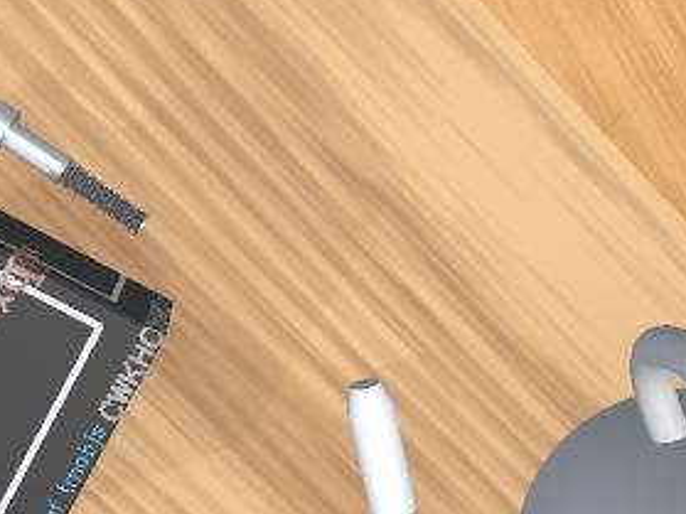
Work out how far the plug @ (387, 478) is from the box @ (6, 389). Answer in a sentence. As the crow flies, the plug @ (387, 478) to the box @ (6, 389) is 4 inches.
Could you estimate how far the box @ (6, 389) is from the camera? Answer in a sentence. The camera sees the box @ (6, 389) at a depth of 10 inches.
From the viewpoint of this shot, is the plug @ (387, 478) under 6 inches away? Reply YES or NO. NO
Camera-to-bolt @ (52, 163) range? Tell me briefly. The bolt @ (52, 163) lies at roughly 11 inches from the camera.
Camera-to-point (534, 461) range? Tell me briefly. The range from the camera to point (534, 461) is 12 inches.
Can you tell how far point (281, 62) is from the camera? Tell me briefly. The depth at point (281, 62) is 11 inches.
